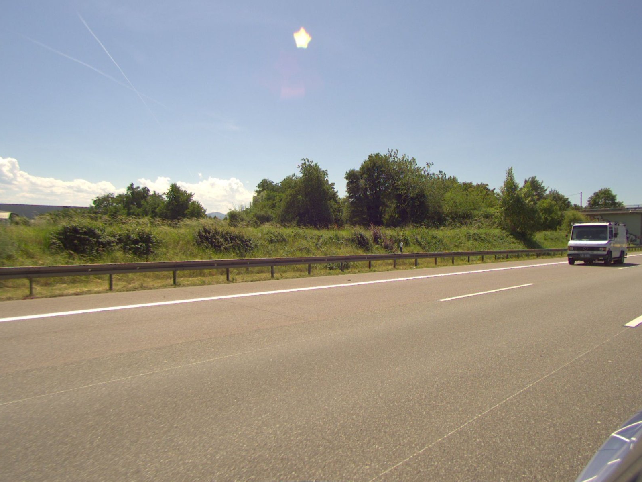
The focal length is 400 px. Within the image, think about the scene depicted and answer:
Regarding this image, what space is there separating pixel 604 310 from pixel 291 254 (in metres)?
13.5

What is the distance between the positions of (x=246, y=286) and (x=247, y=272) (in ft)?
10.1

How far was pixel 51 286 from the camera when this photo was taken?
11792 mm

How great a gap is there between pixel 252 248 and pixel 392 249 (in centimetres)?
958

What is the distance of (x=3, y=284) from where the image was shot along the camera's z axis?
37.2 feet

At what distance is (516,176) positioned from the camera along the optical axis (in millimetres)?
42625

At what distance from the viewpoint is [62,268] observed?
10.7 m

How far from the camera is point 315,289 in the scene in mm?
11657

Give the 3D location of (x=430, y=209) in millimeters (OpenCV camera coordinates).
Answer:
(14581, -4022, 53750)

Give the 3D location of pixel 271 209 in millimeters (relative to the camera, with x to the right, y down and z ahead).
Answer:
(-8805, -5454, 70221)

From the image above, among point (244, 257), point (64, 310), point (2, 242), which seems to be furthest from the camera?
point (244, 257)

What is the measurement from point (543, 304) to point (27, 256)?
1519 centimetres

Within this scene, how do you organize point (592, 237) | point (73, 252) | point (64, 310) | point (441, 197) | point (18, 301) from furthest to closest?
1. point (441, 197)
2. point (592, 237)
3. point (73, 252)
4. point (18, 301)
5. point (64, 310)

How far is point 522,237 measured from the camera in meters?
40.4

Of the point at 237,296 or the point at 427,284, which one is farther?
the point at 427,284

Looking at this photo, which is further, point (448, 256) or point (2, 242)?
point (448, 256)

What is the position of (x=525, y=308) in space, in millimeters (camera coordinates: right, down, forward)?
(4355, 1376, 8710)

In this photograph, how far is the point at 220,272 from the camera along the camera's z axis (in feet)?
53.5

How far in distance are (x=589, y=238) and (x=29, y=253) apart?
28806mm

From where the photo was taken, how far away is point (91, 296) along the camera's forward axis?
1004 centimetres

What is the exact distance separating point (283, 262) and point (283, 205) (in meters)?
52.8

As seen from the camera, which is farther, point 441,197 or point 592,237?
point 441,197

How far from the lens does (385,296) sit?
1038 centimetres
